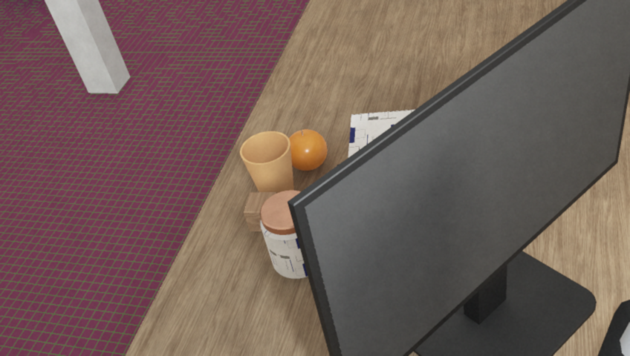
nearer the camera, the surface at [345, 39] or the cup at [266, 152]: the cup at [266, 152]
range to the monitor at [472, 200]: 0.704 metres
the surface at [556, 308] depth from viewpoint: 0.881 metres
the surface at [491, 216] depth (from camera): 0.749 metres
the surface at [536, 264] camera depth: 0.938 metres
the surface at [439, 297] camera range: 0.752 metres
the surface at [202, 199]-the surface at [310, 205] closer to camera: the surface at [310, 205]
